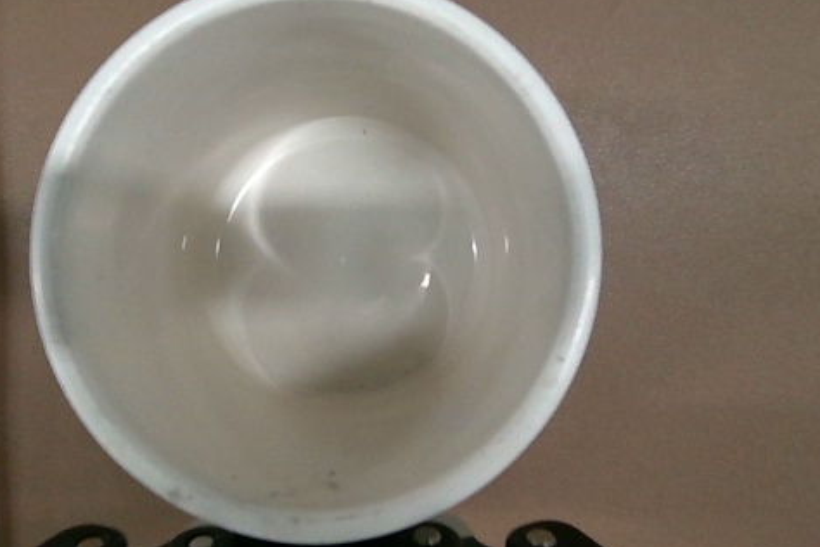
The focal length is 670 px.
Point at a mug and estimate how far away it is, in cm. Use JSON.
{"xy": [317, 258], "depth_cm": 19.3}
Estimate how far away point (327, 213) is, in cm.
19.1
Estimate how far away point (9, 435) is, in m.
0.222
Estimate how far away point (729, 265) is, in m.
0.210
